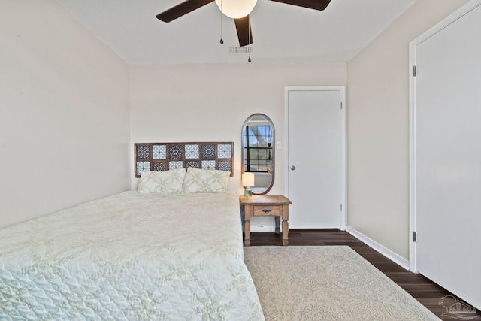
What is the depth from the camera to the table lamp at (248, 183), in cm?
296.7
